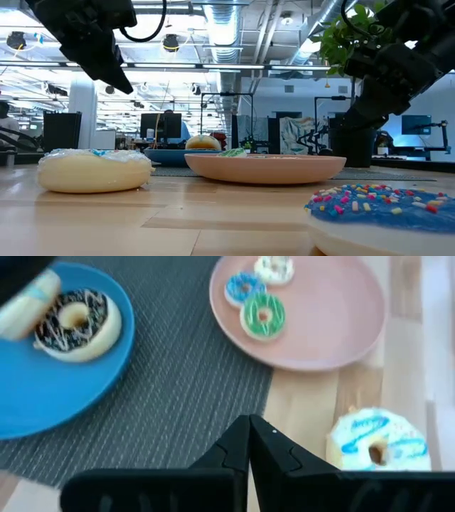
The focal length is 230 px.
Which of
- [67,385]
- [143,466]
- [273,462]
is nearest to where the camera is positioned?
[273,462]

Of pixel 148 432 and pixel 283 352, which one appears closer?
pixel 148 432

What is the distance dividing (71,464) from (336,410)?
0.240m

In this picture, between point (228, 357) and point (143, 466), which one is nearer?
point (143, 466)

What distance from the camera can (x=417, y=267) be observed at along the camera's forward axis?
292mm

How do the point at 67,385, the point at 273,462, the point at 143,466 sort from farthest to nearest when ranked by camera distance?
the point at 67,385 → the point at 143,466 → the point at 273,462

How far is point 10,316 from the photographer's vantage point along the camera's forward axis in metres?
0.187

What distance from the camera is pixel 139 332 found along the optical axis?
0.244m

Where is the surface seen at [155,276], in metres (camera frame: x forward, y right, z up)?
(0.276, -0.089, 0.134)

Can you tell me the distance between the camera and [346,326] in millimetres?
246

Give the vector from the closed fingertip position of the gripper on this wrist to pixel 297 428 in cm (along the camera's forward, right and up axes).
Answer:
(10.0, 5.2, -1.9)

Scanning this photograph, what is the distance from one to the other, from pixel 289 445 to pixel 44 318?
247 mm

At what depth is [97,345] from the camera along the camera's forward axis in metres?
0.214

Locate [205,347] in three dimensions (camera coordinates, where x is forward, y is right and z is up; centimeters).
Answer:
(23.9, -2.4, 4.1)

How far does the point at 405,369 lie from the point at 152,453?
26.3 centimetres

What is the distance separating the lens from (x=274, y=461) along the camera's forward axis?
0.212ft

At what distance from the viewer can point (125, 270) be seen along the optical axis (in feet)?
0.913

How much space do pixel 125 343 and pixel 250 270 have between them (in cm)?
16.3

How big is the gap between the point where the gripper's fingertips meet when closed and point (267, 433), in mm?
26

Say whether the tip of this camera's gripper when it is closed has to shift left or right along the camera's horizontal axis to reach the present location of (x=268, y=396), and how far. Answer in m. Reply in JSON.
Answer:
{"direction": "right", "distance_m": 0.027}

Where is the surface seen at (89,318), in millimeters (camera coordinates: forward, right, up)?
(211, -130, 63)

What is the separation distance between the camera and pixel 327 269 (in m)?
0.278

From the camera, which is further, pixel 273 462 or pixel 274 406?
pixel 274 406

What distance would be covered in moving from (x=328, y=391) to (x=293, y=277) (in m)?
0.144

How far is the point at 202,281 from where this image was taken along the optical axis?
27.4 centimetres

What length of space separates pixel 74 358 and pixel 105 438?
0.082 m

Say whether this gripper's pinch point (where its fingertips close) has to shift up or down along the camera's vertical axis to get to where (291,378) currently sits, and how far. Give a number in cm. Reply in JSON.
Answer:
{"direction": "up", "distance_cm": 2.8}
